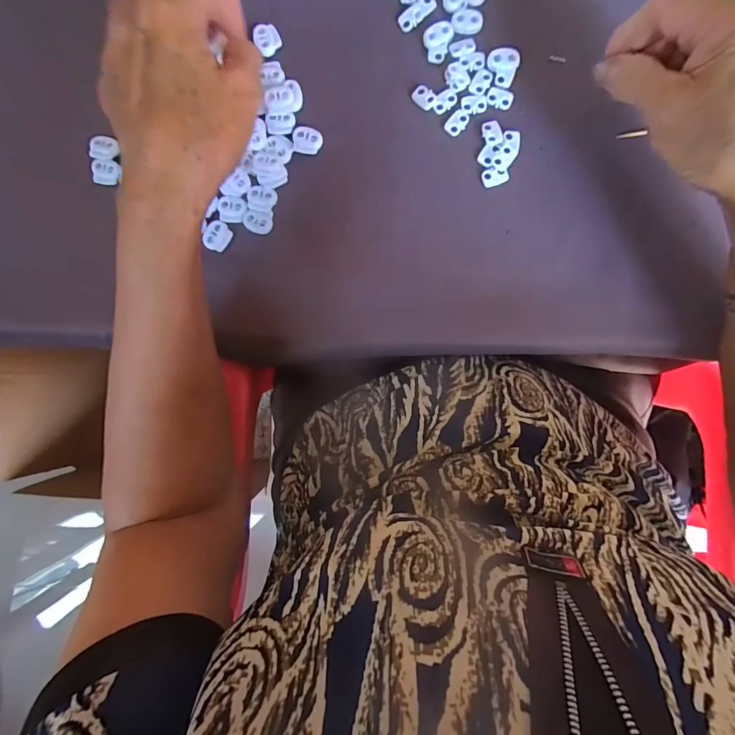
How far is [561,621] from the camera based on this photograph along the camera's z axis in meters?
0.157

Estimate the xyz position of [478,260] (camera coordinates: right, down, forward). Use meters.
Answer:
(0.084, -0.081, 0.297)

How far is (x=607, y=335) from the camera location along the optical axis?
0.287 meters

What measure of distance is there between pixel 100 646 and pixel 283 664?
0.087 metres

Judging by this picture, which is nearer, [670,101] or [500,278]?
[670,101]

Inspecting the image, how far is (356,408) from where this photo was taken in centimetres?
31.9

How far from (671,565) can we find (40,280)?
2.925ft

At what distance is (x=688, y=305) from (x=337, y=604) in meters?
0.303

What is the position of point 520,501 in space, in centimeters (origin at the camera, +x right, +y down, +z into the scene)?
(8.1, 7.1, 20.7)

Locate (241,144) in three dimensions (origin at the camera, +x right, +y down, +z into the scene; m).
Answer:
(-0.066, -0.117, 0.206)

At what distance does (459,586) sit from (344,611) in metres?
0.050

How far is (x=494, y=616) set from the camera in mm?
160

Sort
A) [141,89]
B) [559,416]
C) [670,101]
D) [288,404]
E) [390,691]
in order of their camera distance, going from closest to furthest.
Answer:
[390,691]
[141,89]
[670,101]
[559,416]
[288,404]

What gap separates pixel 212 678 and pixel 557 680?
5.16 inches

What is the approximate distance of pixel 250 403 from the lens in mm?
337

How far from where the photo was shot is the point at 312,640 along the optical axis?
0.162 metres

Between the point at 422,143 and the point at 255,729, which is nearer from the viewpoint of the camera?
the point at 255,729

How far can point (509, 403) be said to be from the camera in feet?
0.916

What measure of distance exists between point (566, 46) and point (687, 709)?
38.2 centimetres

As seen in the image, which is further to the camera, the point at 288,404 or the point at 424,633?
the point at 288,404

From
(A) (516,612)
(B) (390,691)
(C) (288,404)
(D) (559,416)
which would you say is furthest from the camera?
(C) (288,404)

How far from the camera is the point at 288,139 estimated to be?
0.960 ft

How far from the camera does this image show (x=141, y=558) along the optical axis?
226mm
